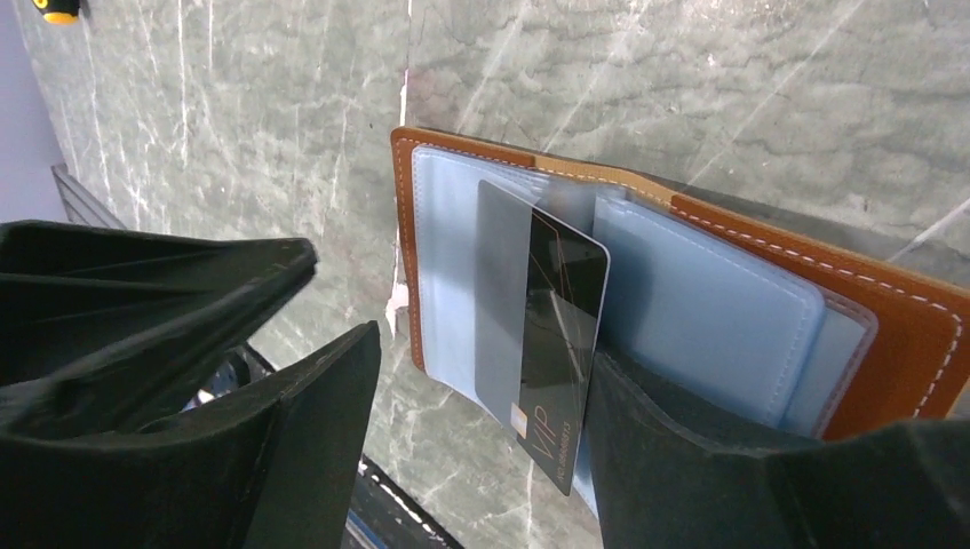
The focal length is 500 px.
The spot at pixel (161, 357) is 9.3 cm above the work surface.
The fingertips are 2.6 cm off the work surface.
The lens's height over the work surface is 12.1 cm.
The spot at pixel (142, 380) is 9.9 cm above the work surface.
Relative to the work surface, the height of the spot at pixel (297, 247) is 4.3 cm.
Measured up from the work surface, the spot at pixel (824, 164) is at 0.0 cm.
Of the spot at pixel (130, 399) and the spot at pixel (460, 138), the spot at pixel (460, 138) is lower.
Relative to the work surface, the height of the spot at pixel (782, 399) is 1.7 cm.
